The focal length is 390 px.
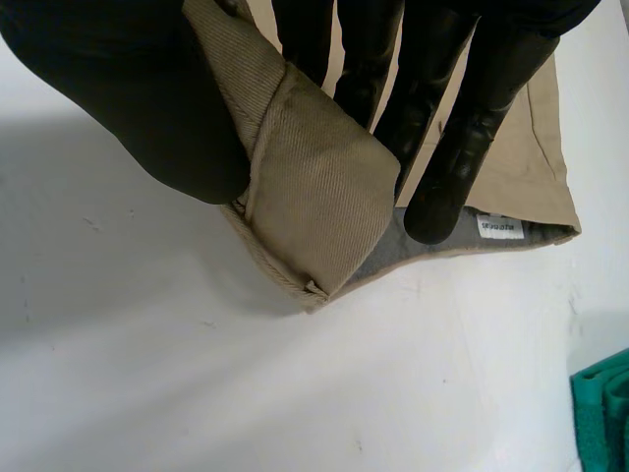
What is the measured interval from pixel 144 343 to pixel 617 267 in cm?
48.1

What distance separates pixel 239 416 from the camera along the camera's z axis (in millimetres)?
174

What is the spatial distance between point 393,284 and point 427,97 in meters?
0.133

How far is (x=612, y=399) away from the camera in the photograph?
0.316 metres

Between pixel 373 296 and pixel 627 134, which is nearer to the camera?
pixel 373 296

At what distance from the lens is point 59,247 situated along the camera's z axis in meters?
0.145

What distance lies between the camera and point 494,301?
0.288 metres

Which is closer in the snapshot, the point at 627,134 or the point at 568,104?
the point at 568,104

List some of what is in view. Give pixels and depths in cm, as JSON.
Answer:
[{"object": "small white label", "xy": [501, 229], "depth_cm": 30.1}]

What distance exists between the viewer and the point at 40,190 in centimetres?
14.4

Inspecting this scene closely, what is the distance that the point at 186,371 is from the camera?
0.537ft

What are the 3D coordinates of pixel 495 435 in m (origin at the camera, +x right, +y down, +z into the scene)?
(0.129, 0.141, 0.267)

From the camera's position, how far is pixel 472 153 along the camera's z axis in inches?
4.62

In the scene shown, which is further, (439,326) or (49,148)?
(439,326)

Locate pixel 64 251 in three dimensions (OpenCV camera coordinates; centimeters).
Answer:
(-9.4, 0.7, 14.6)

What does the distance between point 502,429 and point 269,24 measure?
1.000 feet

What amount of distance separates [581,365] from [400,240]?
0.797ft

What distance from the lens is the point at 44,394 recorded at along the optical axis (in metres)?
0.137
